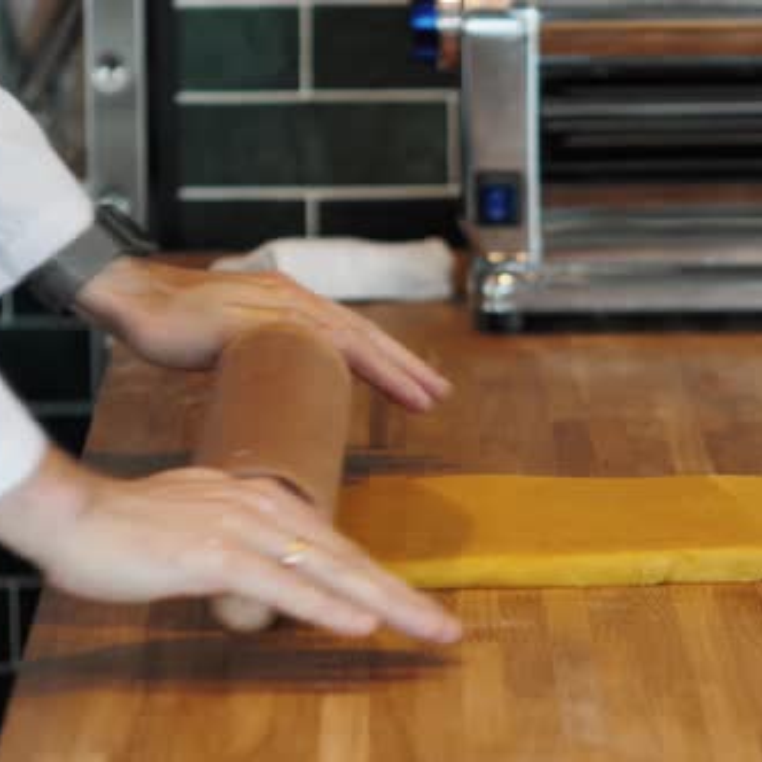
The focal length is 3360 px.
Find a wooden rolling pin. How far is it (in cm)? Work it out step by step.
Pixel: (278, 428)
Edge pixels: (251, 630), (292, 324)
Apparent size = √((292 - 251)² + (630 - 324)²) = 309 px
True size ≈ 12.6 cm
Depth = focal length · true size / apparent size = 3360 · 12.6 / 309 = 137.0 cm
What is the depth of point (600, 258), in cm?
175.8
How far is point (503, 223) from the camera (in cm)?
175.3
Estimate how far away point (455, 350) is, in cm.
172.9
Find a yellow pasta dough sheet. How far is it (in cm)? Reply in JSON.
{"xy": [689, 531], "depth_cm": 140.4}
